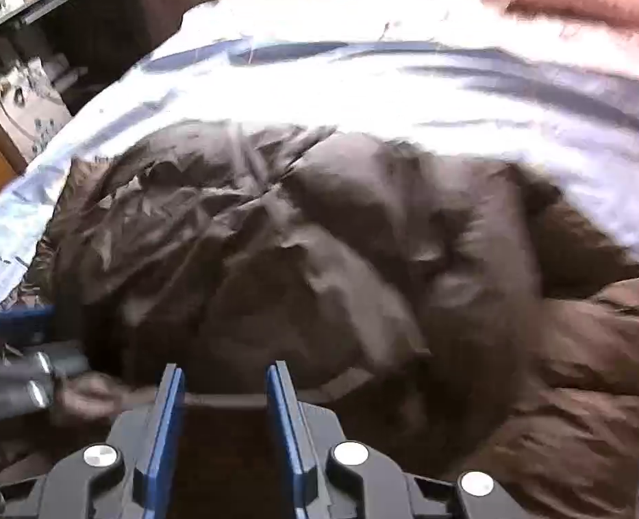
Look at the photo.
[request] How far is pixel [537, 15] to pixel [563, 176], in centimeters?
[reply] approximately 60.5 cm
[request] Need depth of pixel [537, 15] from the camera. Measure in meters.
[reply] approximately 0.750 m
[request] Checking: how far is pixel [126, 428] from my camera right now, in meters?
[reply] approximately 0.084 m
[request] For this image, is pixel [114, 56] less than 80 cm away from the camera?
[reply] no
